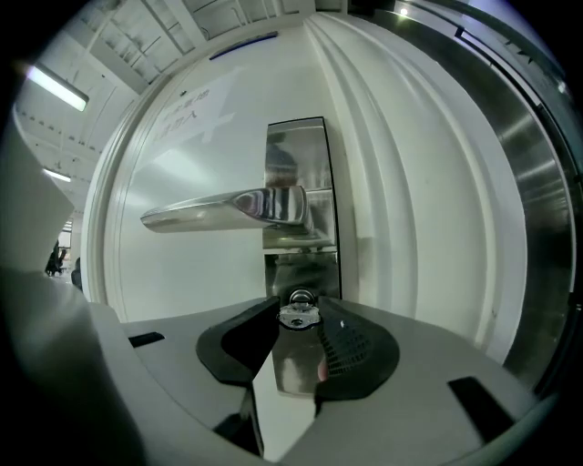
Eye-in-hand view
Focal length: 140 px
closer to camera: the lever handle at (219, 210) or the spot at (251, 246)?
the lever handle at (219, 210)

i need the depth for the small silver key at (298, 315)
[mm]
97 mm

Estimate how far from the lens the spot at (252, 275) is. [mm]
126 mm

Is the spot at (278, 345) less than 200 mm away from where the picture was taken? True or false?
true

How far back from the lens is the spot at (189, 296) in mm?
139 mm

